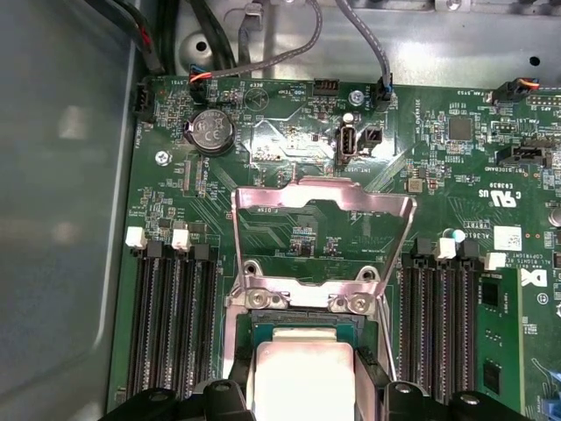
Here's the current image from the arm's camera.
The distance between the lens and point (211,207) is 0.169 metres.
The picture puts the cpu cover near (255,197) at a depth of 0.116 metres.
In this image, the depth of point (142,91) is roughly 0.167 metres.
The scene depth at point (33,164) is 0.110 metres.
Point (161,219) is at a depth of 0.168 metres.
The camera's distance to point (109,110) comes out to 0.155 metres.
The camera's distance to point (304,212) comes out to 0.168 metres.
